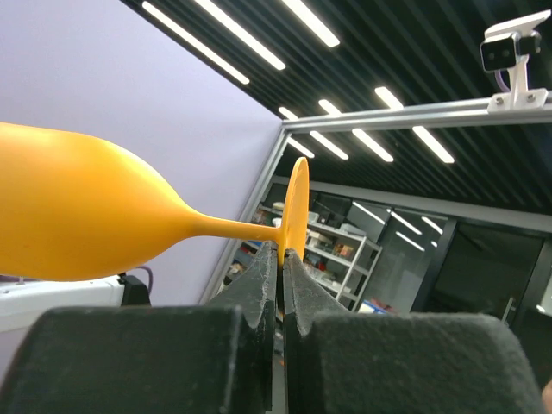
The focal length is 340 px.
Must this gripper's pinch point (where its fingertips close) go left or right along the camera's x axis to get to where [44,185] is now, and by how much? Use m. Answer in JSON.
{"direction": "left", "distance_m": 0.076}

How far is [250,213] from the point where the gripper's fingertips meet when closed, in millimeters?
808

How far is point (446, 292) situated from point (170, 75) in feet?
13.541

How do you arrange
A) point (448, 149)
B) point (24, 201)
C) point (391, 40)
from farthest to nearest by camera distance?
point (448, 149)
point (391, 40)
point (24, 201)

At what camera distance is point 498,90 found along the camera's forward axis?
7.295ft

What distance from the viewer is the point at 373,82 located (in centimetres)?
270.4

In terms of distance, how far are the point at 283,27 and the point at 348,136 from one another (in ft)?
5.634

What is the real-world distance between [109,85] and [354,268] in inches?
176.04

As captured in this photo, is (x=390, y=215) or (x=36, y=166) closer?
(x=36, y=166)

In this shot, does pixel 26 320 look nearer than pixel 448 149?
Yes

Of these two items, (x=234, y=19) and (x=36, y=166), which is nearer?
(x=36, y=166)

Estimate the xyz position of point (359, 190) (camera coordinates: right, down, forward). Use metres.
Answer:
(1.275, -0.325, 5.521)

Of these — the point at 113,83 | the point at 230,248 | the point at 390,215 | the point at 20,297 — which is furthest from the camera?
the point at 390,215

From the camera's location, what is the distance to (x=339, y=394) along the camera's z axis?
0.029 meters

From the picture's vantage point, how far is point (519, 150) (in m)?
2.646

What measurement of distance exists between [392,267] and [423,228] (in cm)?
70.1

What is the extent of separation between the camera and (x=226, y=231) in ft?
0.464

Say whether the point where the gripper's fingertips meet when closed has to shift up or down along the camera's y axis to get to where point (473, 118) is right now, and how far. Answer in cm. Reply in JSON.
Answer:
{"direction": "up", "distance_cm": 16.1}

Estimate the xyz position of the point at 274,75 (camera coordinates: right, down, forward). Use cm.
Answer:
(-6.7, -136.9, 341.7)

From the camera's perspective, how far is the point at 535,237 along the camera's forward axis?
11.487ft

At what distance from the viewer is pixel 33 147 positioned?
11.1 cm

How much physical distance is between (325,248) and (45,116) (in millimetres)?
4924

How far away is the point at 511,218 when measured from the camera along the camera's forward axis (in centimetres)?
362.1

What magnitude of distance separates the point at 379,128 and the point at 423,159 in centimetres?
326.9

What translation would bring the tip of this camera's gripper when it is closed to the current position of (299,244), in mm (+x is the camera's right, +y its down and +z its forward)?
(10, -1, 24)

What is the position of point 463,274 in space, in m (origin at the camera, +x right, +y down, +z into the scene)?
(2.163, 0.767, 3.966)

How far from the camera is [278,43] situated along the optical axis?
112.64 inches
